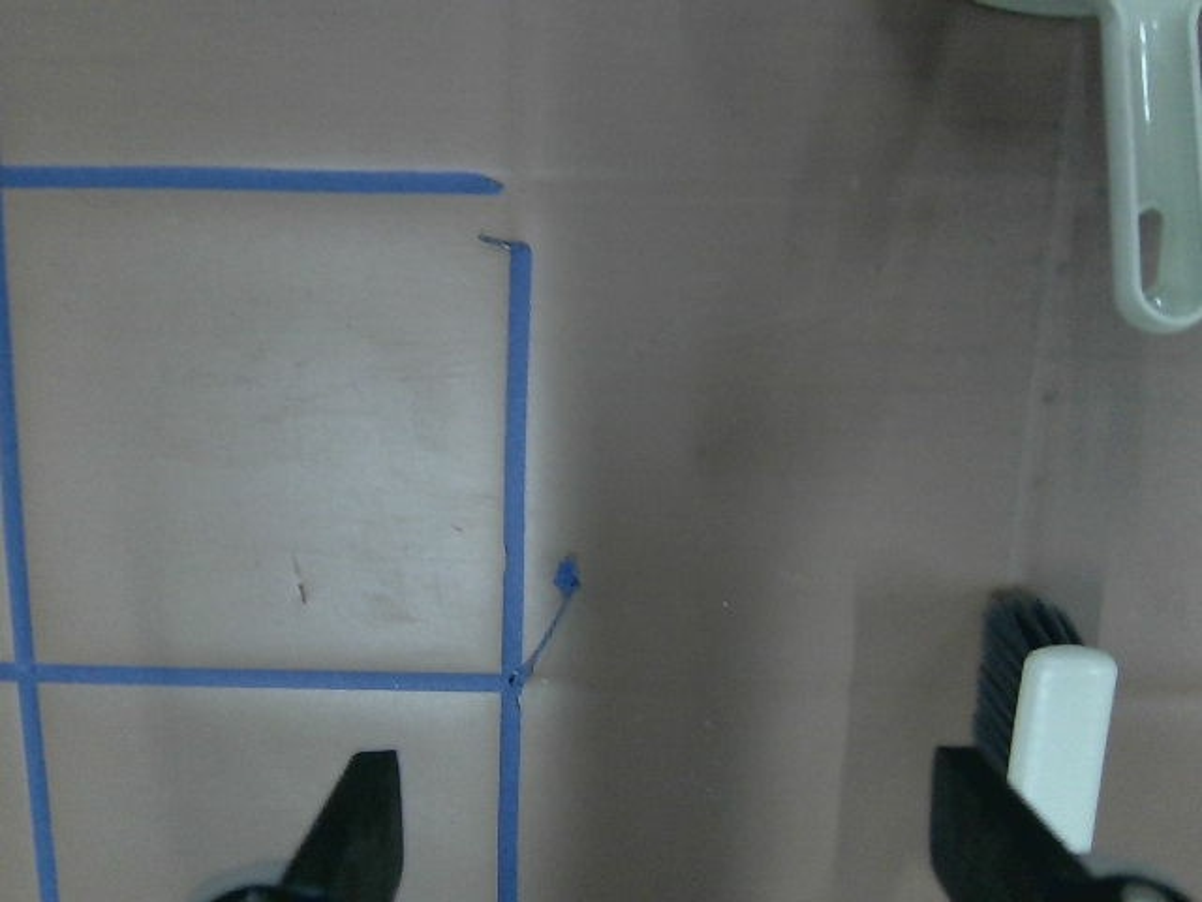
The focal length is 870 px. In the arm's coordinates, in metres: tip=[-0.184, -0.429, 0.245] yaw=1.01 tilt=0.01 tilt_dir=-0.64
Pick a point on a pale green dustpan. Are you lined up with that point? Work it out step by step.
Pale green dustpan: at (1150, 36)
Spot straight below the gripper: (636, 510)
Gap right in the image ≈ 0.187 m
Gap up in the image ≈ 0.185 m
Image right, in the arm's axes = (cos(yaw), sin(yaw)) = (cos(1.01), sin(1.01)) = (0.532, 0.847)
Image up, in the arm's axes = (-sin(yaw), cos(yaw)) = (-0.847, 0.532)
Move = gap right * image right + gap up * image up = 0.187 * (0.532, 0.847) + 0.185 * (-0.847, 0.532) = (-0.057, 0.257) m
New position = tip + move = (-0.184, -0.429) + (-0.057, 0.257) = (-0.241, -0.172) m
Distance to move = sqrt((-0.057)^2 + 0.257^2) = 0.263 m
Lined up (within 0.02 m)? 0.263 >= 0.02, so no
